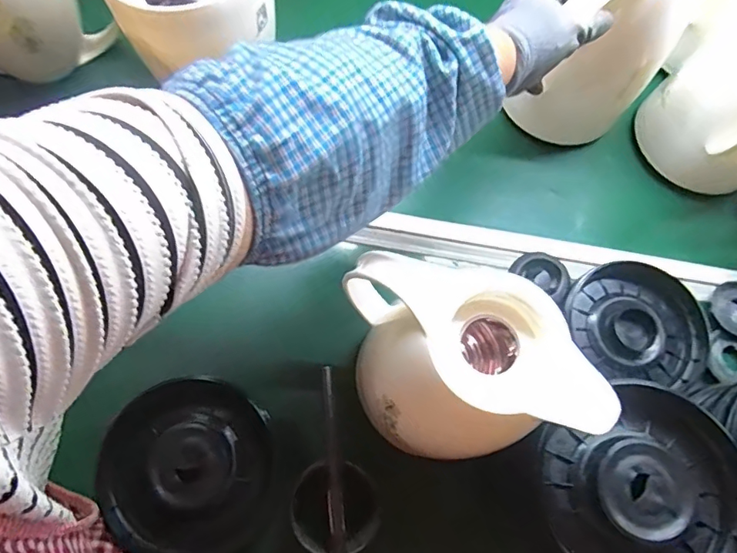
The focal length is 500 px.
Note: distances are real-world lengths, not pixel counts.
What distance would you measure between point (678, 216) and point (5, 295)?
667 mm

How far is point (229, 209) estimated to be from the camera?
0.763 feet

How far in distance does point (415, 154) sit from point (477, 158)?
0.308 meters

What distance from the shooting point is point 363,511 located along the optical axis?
441mm

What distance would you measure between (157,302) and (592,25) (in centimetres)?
40.8

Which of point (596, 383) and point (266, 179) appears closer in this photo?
point (266, 179)

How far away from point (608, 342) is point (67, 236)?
1.659 ft

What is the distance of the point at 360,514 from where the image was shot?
1.444 feet

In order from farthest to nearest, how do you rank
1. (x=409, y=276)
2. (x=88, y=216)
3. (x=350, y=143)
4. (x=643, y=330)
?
(x=643, y=330)
(x=409, y=276)
(x=350, y=143)
(x=88, y=216)

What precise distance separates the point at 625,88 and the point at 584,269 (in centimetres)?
18.7

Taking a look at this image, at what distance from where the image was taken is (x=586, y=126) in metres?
0.564

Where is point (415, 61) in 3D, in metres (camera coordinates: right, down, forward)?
(0.028, -0.134, 0.311)

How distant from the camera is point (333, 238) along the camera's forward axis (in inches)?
12.26

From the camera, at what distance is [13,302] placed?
153 millimetres

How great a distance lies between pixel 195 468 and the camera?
15.34 inches

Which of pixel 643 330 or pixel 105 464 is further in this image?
pixel 643 330

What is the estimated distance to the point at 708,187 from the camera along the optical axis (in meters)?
0.581

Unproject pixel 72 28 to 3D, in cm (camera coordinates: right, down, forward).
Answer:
(-32.3, -27.0, 52.4)

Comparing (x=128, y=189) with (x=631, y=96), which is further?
(x=631, y=96)

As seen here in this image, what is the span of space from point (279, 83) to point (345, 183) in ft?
0.213

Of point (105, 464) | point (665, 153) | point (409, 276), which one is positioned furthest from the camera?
point (665, 153)

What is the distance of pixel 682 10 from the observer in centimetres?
46.6

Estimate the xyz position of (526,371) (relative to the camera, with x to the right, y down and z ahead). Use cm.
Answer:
(10.0, 6.1, 32.2)
